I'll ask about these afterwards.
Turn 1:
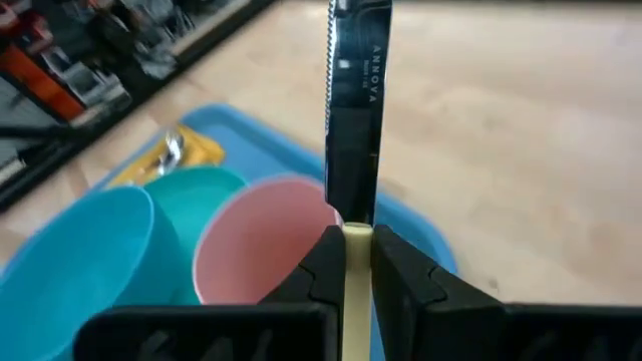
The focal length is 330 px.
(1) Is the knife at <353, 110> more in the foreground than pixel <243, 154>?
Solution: yes
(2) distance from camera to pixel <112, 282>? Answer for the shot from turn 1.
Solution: 0.305 metres
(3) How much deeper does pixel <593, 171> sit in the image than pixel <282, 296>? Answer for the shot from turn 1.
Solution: 0.177 metres
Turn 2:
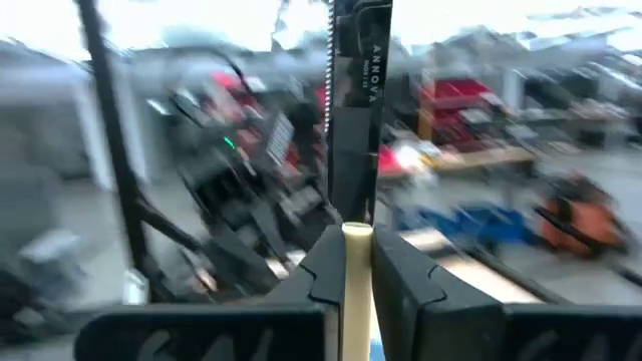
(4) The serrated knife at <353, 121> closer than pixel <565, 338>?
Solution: no
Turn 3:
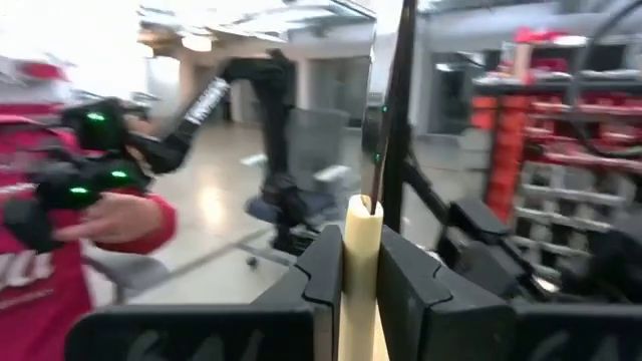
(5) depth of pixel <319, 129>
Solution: 2.265 metres
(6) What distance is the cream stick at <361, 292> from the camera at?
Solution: 0.089 metres
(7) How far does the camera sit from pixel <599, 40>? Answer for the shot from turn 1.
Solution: 0.319 metres
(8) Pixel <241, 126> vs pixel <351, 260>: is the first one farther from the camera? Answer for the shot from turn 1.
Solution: yes
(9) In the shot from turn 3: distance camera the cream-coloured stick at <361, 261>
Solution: 0.087 metres
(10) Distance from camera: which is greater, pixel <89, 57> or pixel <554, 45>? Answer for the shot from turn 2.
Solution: pixel <554, 45>
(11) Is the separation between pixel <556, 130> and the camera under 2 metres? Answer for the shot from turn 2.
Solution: no
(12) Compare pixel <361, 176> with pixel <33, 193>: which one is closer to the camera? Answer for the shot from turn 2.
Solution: pixel <361, 176>
